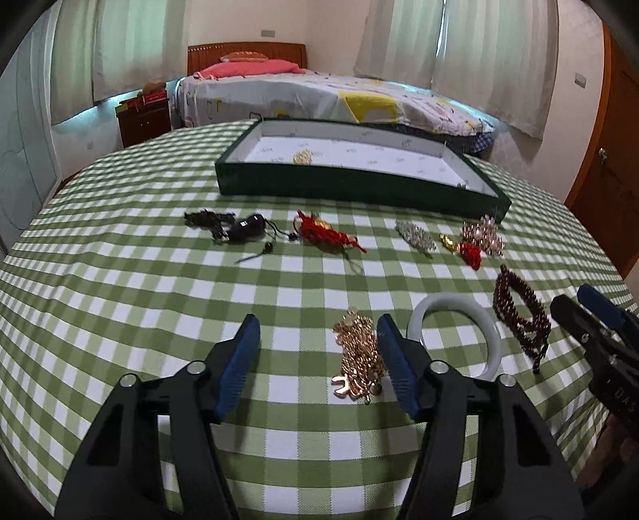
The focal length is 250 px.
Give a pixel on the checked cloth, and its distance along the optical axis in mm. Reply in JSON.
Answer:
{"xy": [159, 288], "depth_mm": 139}

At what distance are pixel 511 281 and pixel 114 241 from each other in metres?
0.35

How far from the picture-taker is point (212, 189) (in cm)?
23.3

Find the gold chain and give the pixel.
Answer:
(359, 356)

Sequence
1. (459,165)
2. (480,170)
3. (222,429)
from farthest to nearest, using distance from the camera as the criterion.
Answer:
(459,165), (480,170), (222,429)

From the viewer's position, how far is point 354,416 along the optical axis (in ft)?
0.32

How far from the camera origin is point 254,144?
325 millimetres

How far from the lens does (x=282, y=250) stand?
0.18 m

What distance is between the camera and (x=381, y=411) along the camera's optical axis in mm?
100

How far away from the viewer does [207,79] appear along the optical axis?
4.377 ft

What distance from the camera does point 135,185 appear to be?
0.24 m

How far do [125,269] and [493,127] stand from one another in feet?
6.27

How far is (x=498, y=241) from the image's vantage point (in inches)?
7.67

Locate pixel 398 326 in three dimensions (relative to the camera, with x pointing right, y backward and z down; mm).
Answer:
(47, -137, 40)

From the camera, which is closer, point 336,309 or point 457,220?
point 336,309

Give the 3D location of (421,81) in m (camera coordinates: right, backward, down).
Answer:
(0.763, -1.375, -1.323)

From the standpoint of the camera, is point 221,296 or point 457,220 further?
point 457,220

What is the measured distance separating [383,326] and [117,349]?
0.496ft

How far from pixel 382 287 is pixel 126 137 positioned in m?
2.15
